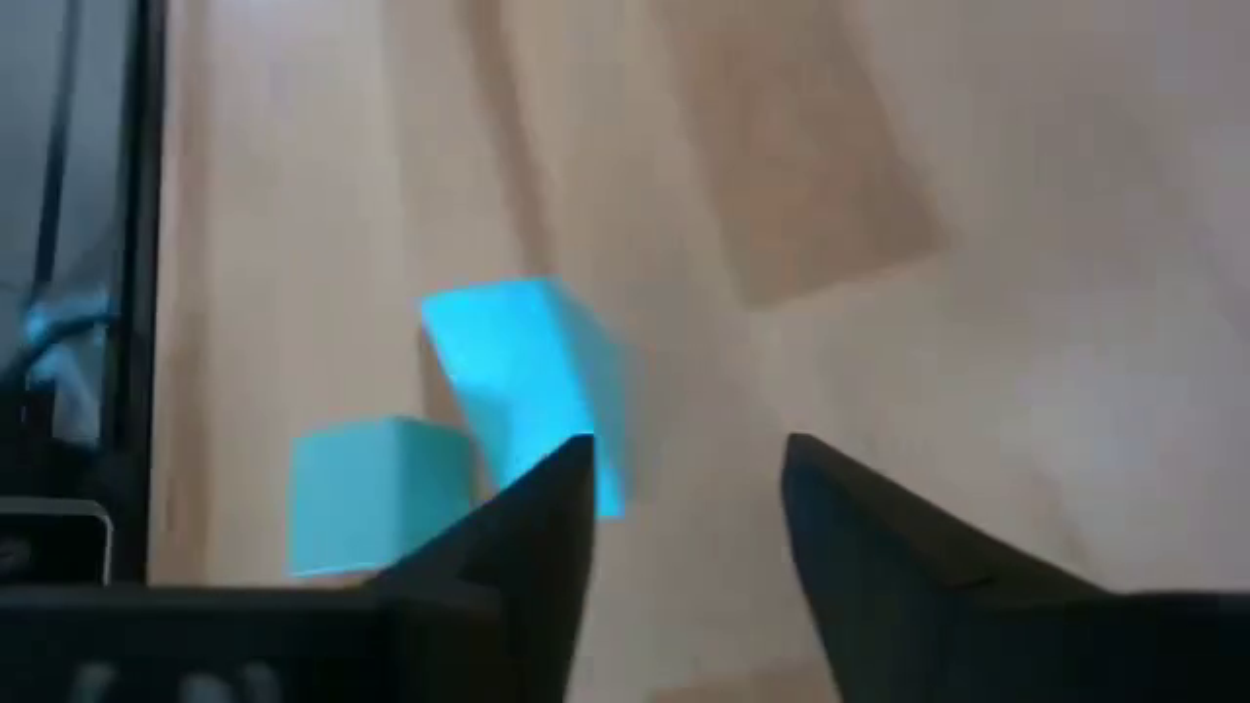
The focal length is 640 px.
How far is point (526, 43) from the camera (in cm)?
19.3
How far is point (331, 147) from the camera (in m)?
0.210
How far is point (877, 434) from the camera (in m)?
0.133
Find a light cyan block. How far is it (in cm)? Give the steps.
Position in the image: (379, 469)
Endpoints: (290, 496), (471, 496)
Span in the image = 471 − 290 = 181 px
Real span ≈ 3.9 cm
Depth = focal length × real span / span in the image = 640 × 3.9 / 181 = 13.8 cm
